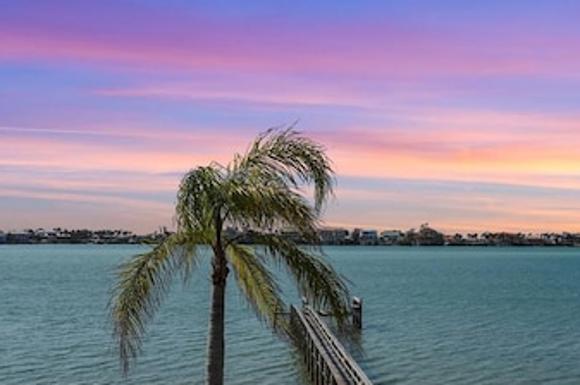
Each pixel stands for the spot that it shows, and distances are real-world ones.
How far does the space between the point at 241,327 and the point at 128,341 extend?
44.6 m

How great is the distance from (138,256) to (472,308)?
211 feet

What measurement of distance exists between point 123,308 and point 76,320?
51.3 metres

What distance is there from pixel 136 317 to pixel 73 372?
29.2 meters

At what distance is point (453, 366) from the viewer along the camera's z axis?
3963 cm

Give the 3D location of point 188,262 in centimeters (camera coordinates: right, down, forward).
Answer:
(-135, 93, 1031)

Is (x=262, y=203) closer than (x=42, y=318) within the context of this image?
Yes

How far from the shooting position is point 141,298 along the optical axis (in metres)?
10.4

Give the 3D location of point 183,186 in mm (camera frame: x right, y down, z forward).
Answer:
(-1302, -67, 9526)

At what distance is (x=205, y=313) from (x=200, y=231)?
2282 inches

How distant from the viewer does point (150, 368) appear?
38633 mm

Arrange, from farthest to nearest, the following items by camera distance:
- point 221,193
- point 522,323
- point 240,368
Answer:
point 522,323 → point 240,368 → point 221,193

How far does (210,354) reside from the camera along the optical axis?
10.00 meters

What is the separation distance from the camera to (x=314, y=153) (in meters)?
9.95

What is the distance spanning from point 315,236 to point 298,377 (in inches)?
1138

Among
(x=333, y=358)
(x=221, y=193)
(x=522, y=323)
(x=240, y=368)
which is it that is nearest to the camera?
(x=221, y=193)

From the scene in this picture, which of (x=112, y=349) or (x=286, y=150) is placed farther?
(x=112, y=349)

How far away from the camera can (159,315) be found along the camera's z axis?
64.0m

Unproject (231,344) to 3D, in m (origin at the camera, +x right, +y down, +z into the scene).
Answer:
(-3.55, 9.27, 46.78)

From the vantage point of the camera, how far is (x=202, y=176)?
9558 millimetres

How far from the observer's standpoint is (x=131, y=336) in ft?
34.5

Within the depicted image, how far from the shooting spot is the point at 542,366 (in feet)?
131

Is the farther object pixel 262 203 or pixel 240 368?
pixel 240 368
